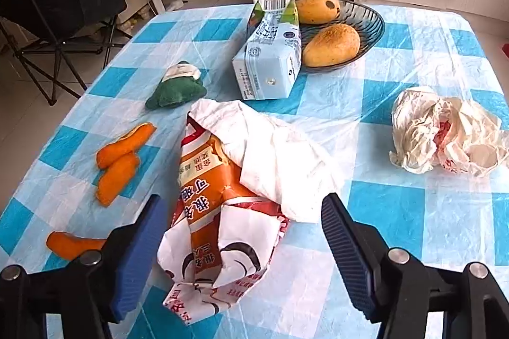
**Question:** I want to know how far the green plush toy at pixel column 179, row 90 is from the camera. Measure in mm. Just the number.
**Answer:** 270

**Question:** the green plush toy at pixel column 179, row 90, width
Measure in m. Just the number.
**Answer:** 0.052

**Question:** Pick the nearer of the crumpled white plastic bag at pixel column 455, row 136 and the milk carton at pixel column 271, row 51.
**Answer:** crumpled white plastic bag

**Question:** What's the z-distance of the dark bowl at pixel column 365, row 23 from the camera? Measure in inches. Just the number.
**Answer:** 11.7

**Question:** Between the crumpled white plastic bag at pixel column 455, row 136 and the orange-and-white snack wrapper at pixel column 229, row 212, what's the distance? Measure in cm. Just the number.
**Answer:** 15.8

